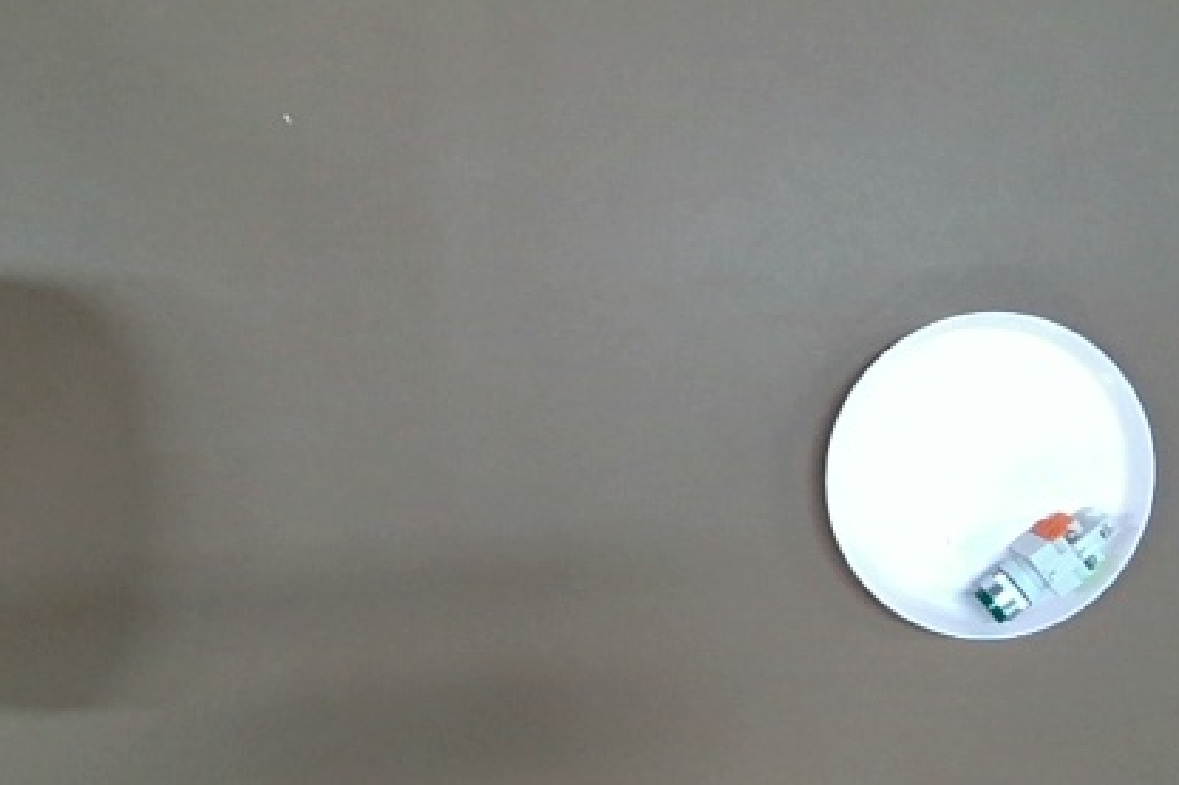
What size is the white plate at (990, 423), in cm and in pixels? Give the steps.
Physical size ≈ 18.5 cm
Edges: (873, 593), (1108, 358)
Size in the image = √((1108 - 873)² + (593 - 358)²) = 332 px
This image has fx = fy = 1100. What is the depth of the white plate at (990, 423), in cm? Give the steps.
Distance = focal length · physical size / size in the image = 1100 · 18.5 / 332 = 61.3 cm
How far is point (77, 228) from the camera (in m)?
0.62
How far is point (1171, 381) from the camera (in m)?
0.62
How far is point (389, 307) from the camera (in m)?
0.63
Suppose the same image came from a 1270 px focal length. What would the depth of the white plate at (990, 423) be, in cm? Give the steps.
Distance = focal length · physical size / size in the image = 1270 · 18.5 / 332 = 70.8 cm
